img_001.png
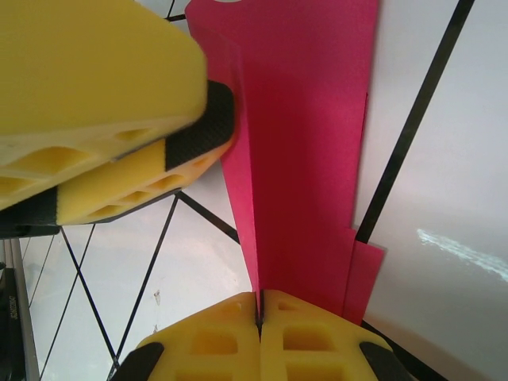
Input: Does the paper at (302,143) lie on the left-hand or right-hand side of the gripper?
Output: right
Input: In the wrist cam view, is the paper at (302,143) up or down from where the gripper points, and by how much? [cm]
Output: up: 4.1 centimetres
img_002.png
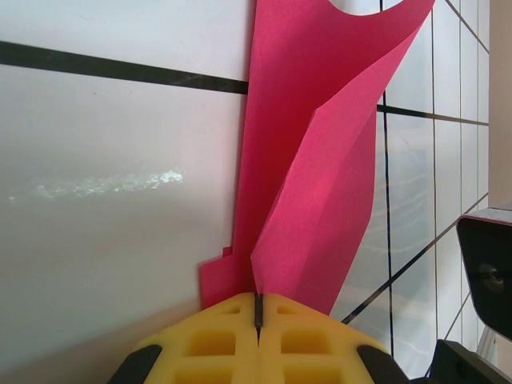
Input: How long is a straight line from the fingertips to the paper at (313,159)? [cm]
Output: roughly 5.4 centimetres
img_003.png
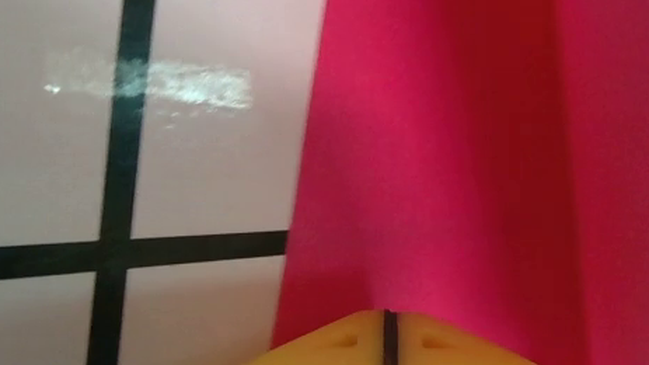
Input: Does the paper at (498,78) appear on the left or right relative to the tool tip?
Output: right
